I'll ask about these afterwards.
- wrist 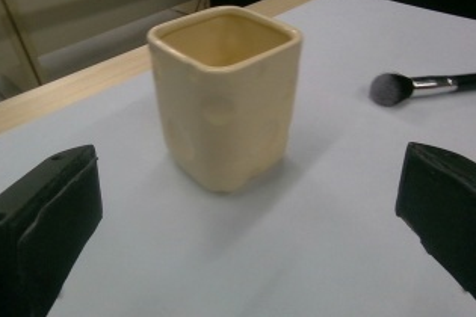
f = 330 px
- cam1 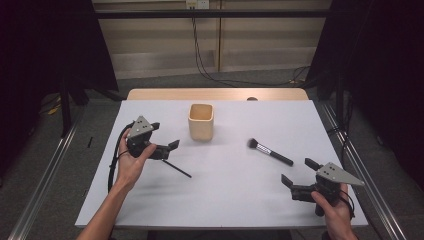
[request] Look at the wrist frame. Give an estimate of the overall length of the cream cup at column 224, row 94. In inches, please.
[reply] Approx. 5.3 in
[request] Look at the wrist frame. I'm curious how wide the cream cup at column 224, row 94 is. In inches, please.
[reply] Approx. 3.7 in
